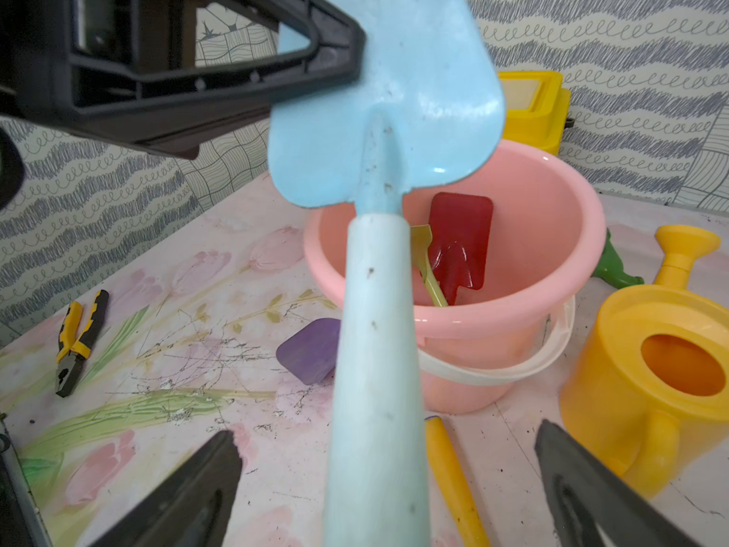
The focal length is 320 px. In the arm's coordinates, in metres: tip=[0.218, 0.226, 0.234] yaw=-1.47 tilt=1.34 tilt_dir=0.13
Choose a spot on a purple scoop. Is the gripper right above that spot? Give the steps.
Purple scoop: at (307, 354)
Spot straight below the gripper: (385, 445)
Offset right in the image: about -0.119 m
Offset up in the image: about 0.180 m
Image right, in the arm's axes = (cos(yaw), sin(yaw)) = (cos(-1.47), sin(-1.47)) = (0.101, -0.995)
Image up, in the arm's axes = (-sin(yaw), cos(yaw)) = (0.995, 0.101)
Move = offset right * image right + offset up * image up = -0.119 * (0.101, -0.995) + 0.180 * (0.995, 0.101) = (0.167, 0.137) m
Goal = tip + move = (0.218, 0.226) + (0.167, 0.137) = (0.385, 0.363) m
Length of the move = sqrt(0.167^2 + 0.137^2) = 0.216 m
Lined up (within 0.02 m)? 0.216 >= 0.02, so no
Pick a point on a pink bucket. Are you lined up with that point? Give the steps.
Pink bucket: at (478, 338)
Spot straight below the gripper: (385, 445)
Offset right in the image: about 0.044 m
Offset up in the image: about 0.069 m
Image right, in the arm's axes = (cos(yaw), sin(yaw)) = (cos(-1.47), sin(-1.47)) = (0.101, -0.995)
Image up, in the arm's axes = (-sin(yaw), cos(yaw)) = (0.995, 0.101)
Move = offset right * image right + offset up * image up = 0.044 * (0.101, -0.995) + 0.069 * (0.995, 0.101) = (0.073, -0.037) m
Goal = tip + move = (0.218, 0.226) + (0.073, -0.037) = (0.291, 0.189) m
Length of the move = sqrt(0.073^2 + (-0.037)^2) = 0.082 m
Lined up (within 0.02 m)? 0.082 >= 0.02, so no
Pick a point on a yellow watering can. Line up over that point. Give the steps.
Yellow watering can: at (677, 373)
Spot straight below the gripper: (385, 445)
Offset right in the image: about 0.187 m
Offset up in the image: about 0.085 m
Image right, in the arm's axes = (cos(yaw), sin(yaw)) = (cos(-1.47), sin(-1.47)) = (0.101, -0.995)
Image up, in the arm's axes = (-sin(yaw), cos(yaw)) = (0.995, 0.101)
Move = offset right * image right + offset up * image up = 0.187 * (0.101, -0.995) + 0.085 * (0.995, 0.101) = (0.103, -0.177) m
Goal = tip + move = (0.218, 0.226) + (0.103, -0.177) = (0.321, 0.049) m
Length of the move = sqrt(0.103^2 + (-0.177)^2) = 0.205 m
Lined up before moving (within 0.02 m)? 0.205 >= 0.02, so no
